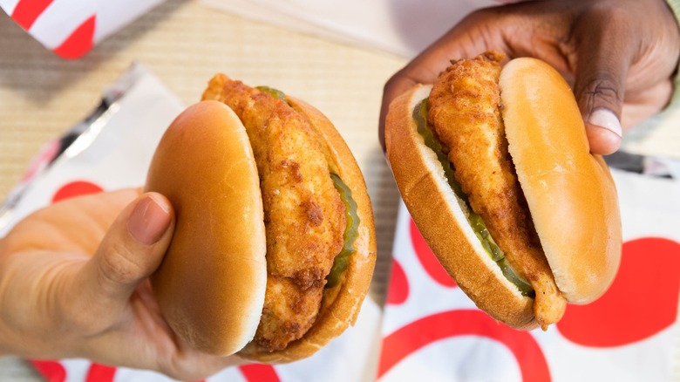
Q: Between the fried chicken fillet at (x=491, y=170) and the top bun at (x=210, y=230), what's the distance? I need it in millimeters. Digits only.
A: 111
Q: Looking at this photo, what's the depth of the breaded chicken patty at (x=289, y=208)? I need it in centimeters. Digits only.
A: 33.4
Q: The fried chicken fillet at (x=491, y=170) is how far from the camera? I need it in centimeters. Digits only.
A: 33.3
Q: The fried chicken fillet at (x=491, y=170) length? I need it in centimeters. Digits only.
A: 11.1
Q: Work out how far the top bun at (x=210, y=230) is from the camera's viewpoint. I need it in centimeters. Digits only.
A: 32.4
